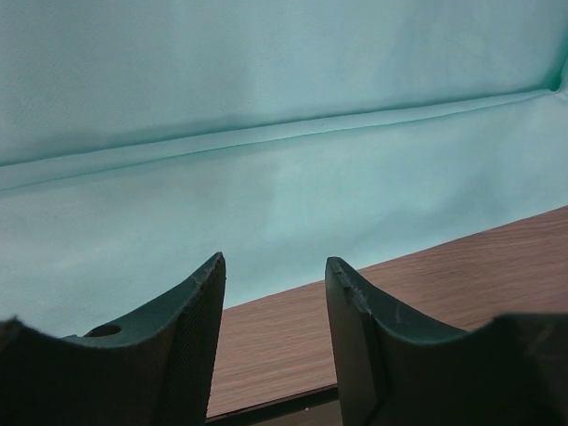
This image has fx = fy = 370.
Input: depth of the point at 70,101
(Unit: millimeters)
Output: around 159 mm
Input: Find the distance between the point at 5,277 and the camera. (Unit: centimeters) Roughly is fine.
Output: around 18 cm
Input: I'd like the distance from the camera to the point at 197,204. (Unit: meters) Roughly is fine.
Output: around 0.20 m
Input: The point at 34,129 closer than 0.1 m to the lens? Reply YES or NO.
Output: NO
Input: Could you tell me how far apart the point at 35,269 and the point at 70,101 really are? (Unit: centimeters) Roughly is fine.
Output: around 9 cm
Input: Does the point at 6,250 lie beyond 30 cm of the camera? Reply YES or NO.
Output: NO
